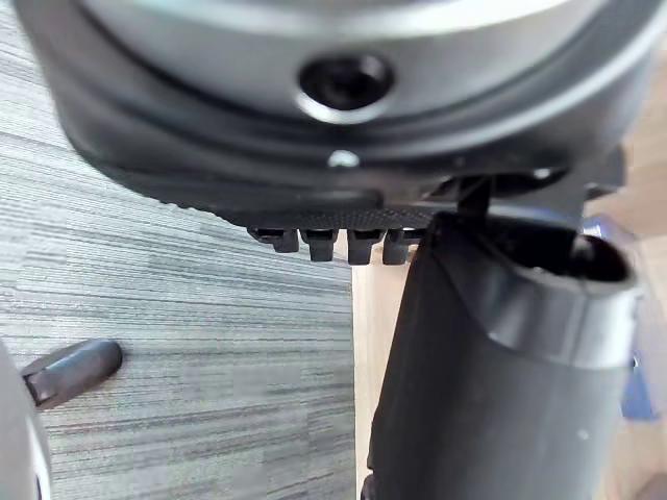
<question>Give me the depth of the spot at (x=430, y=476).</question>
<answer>5.2 centimeters</answer>
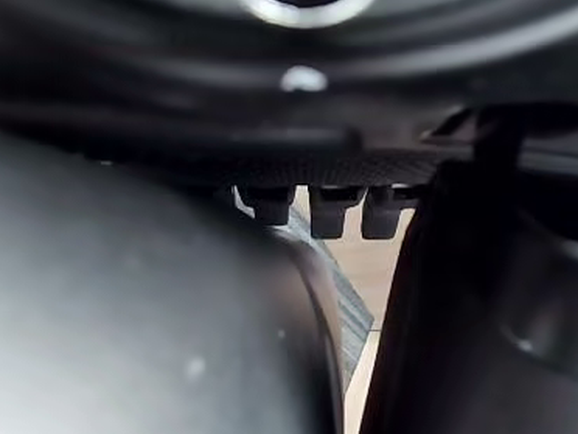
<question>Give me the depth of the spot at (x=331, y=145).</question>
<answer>6.2 centimeters</answer>
